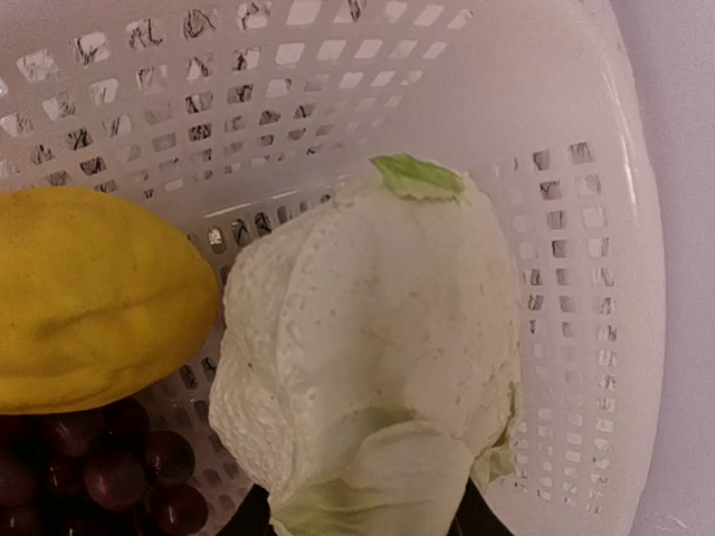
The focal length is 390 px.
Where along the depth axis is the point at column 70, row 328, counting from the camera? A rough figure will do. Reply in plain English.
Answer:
The distance from the camera to the point at column 70, row 328 is 0.06 m.
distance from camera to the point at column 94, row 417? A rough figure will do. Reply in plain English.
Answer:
The point at column 94, row 417 sits 0.09 m from the camera.
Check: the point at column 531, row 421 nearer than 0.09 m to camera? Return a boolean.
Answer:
false
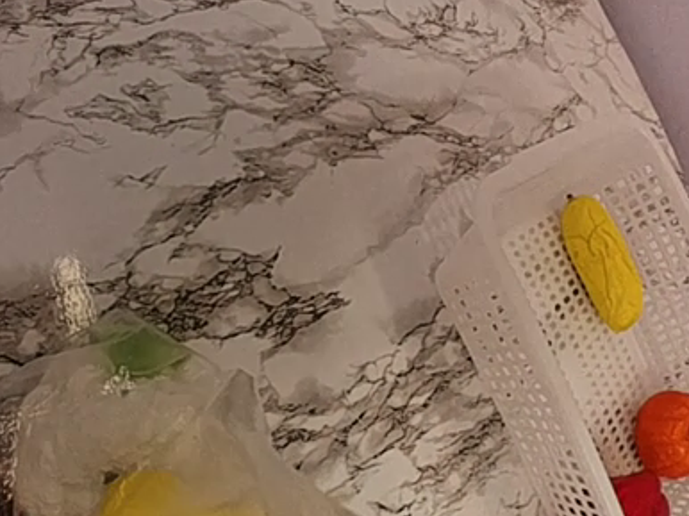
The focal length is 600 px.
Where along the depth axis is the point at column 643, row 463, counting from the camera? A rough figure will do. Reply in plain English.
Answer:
The distance from the camera to the point at column 643, row 463 is 0.47 m.
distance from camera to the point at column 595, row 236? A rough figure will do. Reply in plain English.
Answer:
The point at column 595, row 236 sits 0.49 m from the camera.
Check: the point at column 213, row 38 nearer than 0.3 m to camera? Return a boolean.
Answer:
false
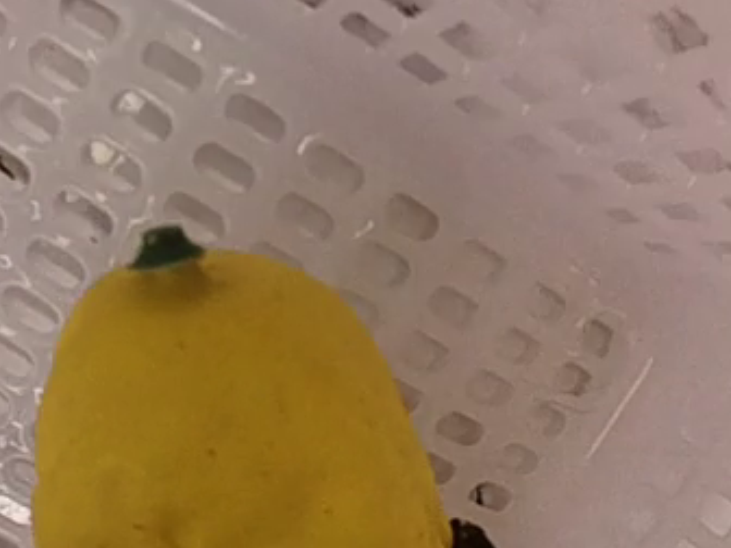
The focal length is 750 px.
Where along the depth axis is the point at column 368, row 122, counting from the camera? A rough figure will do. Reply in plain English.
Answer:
The distance from the camera to the point at column 368, row 122 is 0.12 m.
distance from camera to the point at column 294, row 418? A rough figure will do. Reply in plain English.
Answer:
The point at column 294, row 418 sits 0.07 m from the camera.
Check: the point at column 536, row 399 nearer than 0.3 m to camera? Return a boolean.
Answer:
true
